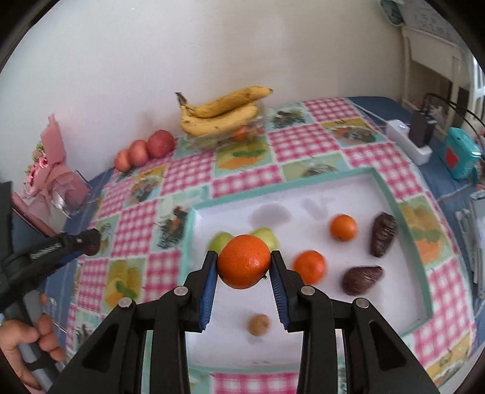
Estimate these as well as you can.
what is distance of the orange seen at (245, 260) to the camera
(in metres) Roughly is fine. 0.10 metres
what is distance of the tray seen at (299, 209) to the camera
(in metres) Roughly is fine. 0.26 metres
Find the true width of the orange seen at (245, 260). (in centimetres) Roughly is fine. 3 centimetres
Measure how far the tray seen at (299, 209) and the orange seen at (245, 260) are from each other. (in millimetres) 174 millimetres
